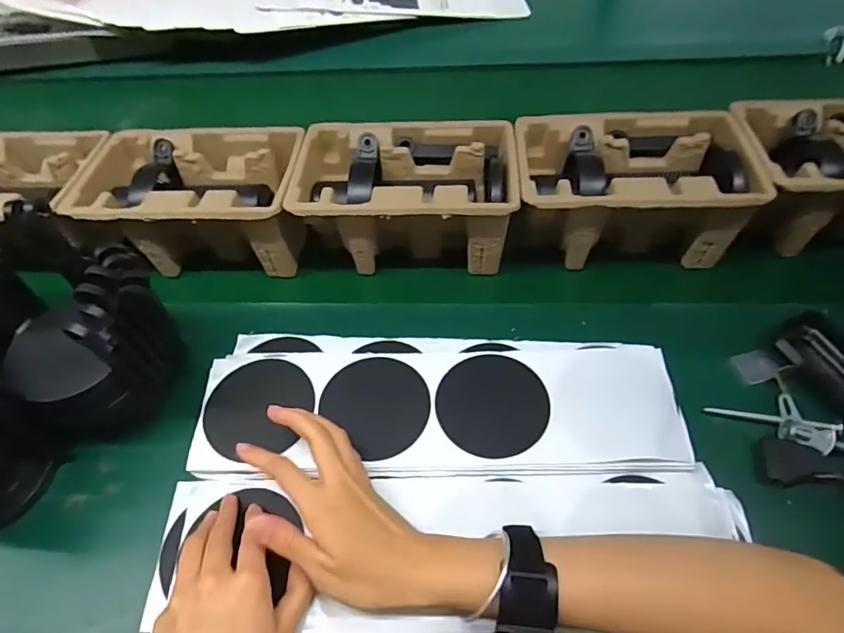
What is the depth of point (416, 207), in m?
0.496
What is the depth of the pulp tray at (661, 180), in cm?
53.6
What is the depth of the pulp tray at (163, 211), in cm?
56.4
